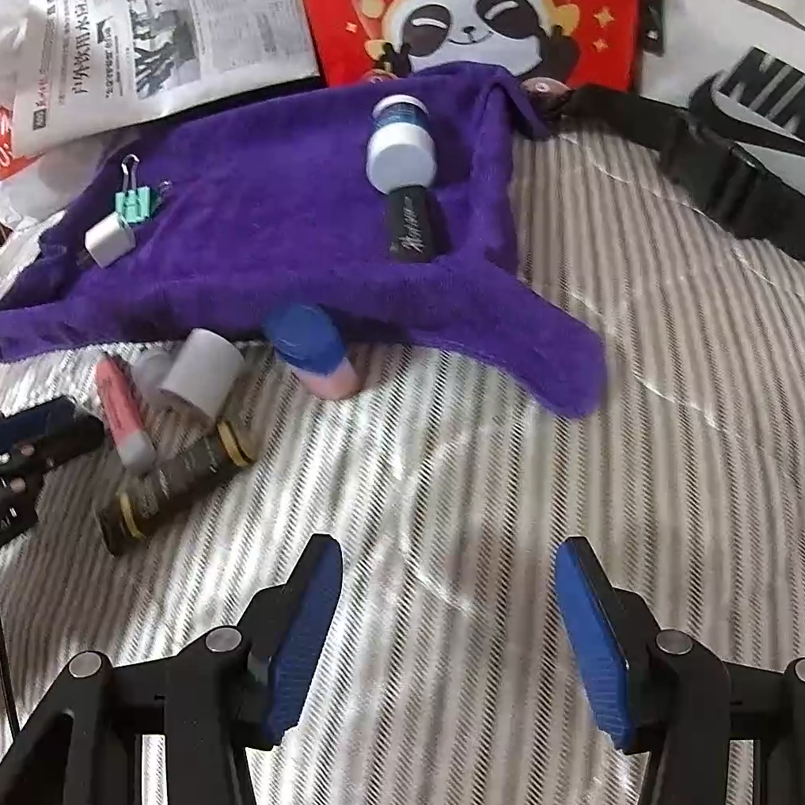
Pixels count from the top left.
Q: What's the blue oval lid's width, in centimetres?
A: 2.2 centimeters
Q: How far is the blue oval lid from me, looking through this camera?
a: 35.0 centimeters
b: 16.6 centimeters
A: b
